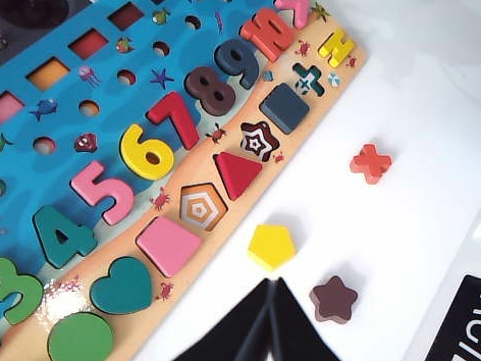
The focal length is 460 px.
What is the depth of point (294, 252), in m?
0.407
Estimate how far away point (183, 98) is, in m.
0.417
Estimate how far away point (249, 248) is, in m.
0.395
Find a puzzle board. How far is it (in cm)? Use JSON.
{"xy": [117, 155], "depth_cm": 37.4}
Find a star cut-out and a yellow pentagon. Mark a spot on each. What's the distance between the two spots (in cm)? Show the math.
Star cut-out: pixel (332, 298), depth: about 39.6 cm
Yellow pentagon: pixel (271, 247), depth: about 40.1 cm
Difference across the image: about 6.8 cm
Depth difference = 40.1 - 39.6 = 0.5 cm
Straight-line distance = sqrt(difference across the image^2 + depth difference^2) = sqrt(6.8^2 + 0.5^2) = 6.8 cm
